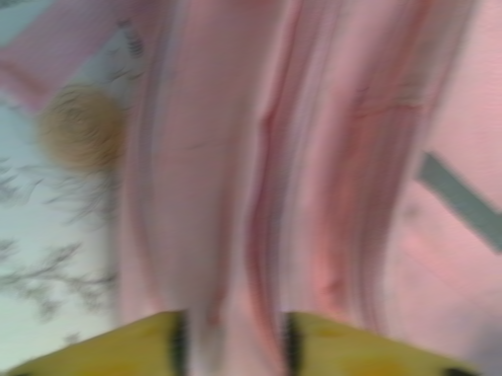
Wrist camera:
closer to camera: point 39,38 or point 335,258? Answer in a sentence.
It's point 335,258.
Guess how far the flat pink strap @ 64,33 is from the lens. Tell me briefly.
Roughly 166 millimeters.
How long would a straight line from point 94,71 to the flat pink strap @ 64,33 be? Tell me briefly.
Roughly 20 millimeters.
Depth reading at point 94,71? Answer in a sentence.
Its depth is about 174 millimeters.
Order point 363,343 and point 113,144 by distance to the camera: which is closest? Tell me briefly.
Point 363,343, I think.
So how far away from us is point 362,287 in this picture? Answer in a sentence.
I'd say 126 millimeters.
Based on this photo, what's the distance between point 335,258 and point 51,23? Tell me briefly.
Somewhere around 149 millimeters.
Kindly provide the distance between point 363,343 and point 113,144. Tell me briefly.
Straight line: 146 millimeters.
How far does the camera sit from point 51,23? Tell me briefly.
Somewhere near 162 millimeters.
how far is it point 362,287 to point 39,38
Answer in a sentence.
The distance is about 158 millimeters.
